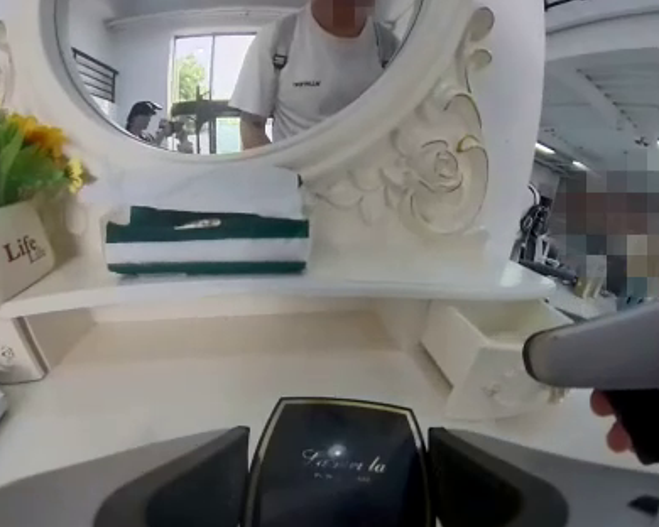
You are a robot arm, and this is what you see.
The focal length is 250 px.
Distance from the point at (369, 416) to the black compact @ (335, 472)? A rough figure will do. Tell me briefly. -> Looks like 3 centimeters.
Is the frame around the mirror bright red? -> No, it is white.
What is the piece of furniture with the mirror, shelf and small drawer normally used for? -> It is normally used for sitting at to do makeup or hair and for storing beauty items.
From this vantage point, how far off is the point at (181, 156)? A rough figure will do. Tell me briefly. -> About 24 centimeters from the camera.
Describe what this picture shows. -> A gripper holds a black case in front of a white vanity with a carved mirror, a green and white striped item on its shelf, and yellow flowers in a pot to the left.
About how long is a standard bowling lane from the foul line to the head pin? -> 60 feet, or about 18 metres.
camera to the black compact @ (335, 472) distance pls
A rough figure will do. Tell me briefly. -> Approximately 7 centimeters.
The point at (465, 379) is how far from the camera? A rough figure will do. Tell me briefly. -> 15 centimeters.
